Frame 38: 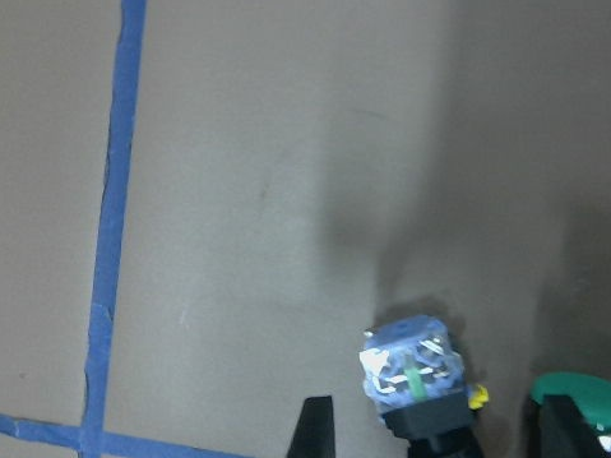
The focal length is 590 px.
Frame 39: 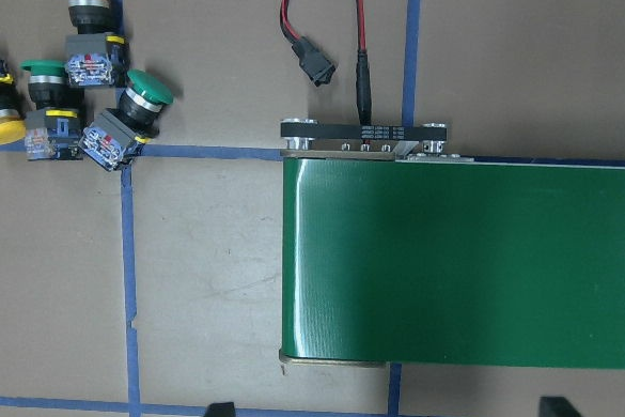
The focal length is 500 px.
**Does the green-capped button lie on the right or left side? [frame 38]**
right

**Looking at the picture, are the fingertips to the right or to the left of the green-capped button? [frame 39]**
right

